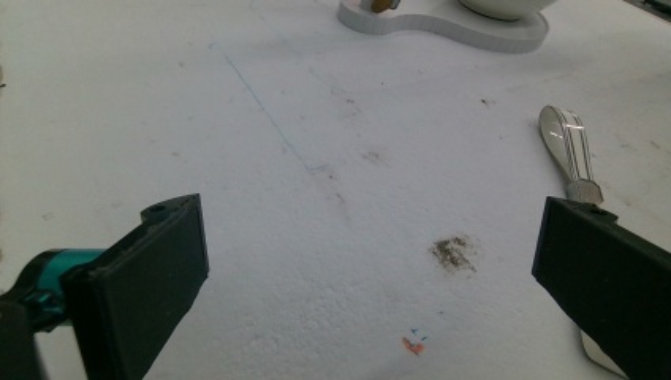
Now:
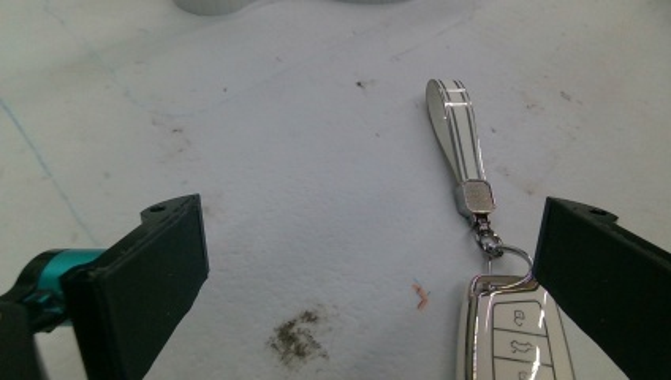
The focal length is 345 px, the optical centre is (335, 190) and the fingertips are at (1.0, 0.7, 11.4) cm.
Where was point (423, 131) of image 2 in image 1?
[536, 143]
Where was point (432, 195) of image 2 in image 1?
[546, 187]
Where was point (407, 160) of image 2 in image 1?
[525, 160]
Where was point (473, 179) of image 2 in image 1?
[585, 179]
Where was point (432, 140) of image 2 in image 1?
[544, 150]
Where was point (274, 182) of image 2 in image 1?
[425, 150]
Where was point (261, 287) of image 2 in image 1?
[422, 214]
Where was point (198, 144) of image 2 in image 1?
[366, 113]
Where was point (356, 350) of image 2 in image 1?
[497, 272]
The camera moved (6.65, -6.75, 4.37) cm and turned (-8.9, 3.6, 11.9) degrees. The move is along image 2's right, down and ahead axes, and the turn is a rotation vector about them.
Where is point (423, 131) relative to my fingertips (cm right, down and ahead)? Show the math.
Same point in image 1: (536, 143)
Lens distortion: small
Corrected for the turn = (536, 143) rotated by (8.9, -3.6, -11.9) degrees = (496, 50)
Disparity in y = 50 - 131 = -81 px
Pixels from centre = 50 - 190 = -140 px
Depth = (focal length × move down - pixels from centre × move ahead) / disparity = (345 × (-6.75) - (-140) × 4.37) / (-81) = (-2328.75 - (-611.8)) / (-81) = -1716.95 / (-81) = 21.2 cm
Right of the camera = (x - centre x) × depth / focal length = (423 - 335) × 21.2 / 345 = 5.4 cm
Down from the camera = (y - centre y) × depth / focal length = (131 - 190) × 21.2 / 345 = -3.6 cm
From the fingertips = (right, down, depth) - fingertips = (5.4, -3.6, 21.2) - (1.0, 0.7, 11.4) = (4.4, -4.3, 9.8) cm
Between the fingers? no
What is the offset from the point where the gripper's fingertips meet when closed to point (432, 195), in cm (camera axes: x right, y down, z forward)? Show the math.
Same point in image 1: (546, 187)
Lens distortion: small
Corrected for the turn = (546, 187) rotated by (8.9, -3.6, -11.9) degrees = (511, 93)
Disparity in y = 93 - 195 = -102 px
Pixels from centre = 93 - 190 = -97 px
Depth = (focal length × move down - pixels from centre × move ahead) / disparity = (345 × (-6.75) - (-97) × 4.37) / (-102) = (-2328.75 - (-423.89)) / (-102) = -1904.86 / (-102) = 18.7 cm
Right of the camera = (x - centre x) × depth / focal length = (432 - 335) × 18.7 / 345 = 5.3 cm
Down from the camera = (y - centre y) × depth / focal length = (195 - 190) × 18.7 / 345 = 0.3 cm
From the fingertips = (right, down, depth) - fingertips = (5.3, 0.3, 18.7) - (1.0, 0.7, 11.4) = (4.3, -0.4, 7.3) cm
Between the fingers? no
